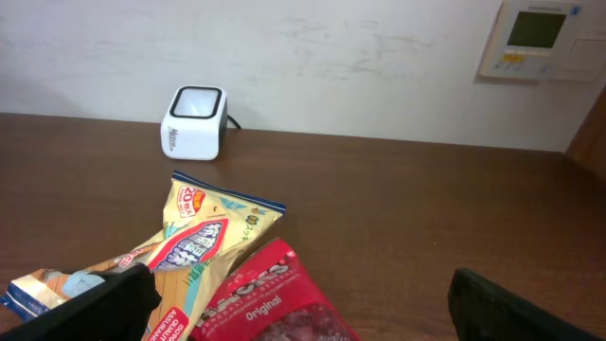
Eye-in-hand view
Forward distance along the approach axis, fingertips to the snack bag at (218, 218)? No need to be exact.
19 cm
how much left or right till im lined up with the snack bag at (218, 218)
No need to be exact.
Left 8 cm
